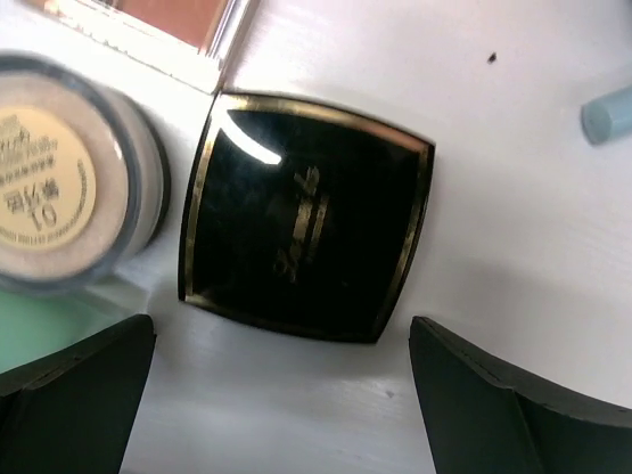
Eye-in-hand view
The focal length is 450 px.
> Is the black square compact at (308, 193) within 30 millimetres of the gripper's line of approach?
No.
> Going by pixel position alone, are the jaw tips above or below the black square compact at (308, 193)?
Below.
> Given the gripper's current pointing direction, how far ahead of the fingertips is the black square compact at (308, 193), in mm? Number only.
13
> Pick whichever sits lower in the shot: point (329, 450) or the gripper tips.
Point (329, 450).
